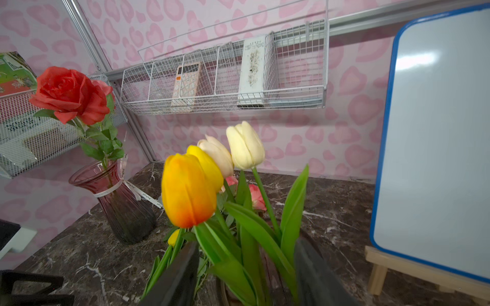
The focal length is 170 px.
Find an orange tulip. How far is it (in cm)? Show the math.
Location: (186, 190)
Opposite edges: (167, 159), (202, 222)
Span in pixels = sqrt((202 - 167)^2 + (222 - 159)^2) = 72 px
Real span: about 4.3 cm
Distance = focal length * real span / span in pixels = 170 * 4.3 / 72 = 10.2 cm
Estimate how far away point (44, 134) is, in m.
0.489
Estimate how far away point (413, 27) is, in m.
0.215
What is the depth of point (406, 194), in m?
0.250
